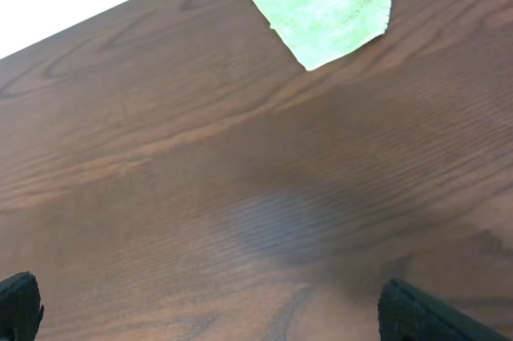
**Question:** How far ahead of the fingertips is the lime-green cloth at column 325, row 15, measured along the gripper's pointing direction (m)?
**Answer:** 0.382 m

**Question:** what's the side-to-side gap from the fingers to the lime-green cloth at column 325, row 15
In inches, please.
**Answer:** Right 5.4 in

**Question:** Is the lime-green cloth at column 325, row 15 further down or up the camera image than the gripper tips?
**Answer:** Up

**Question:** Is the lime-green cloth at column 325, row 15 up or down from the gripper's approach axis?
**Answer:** Up

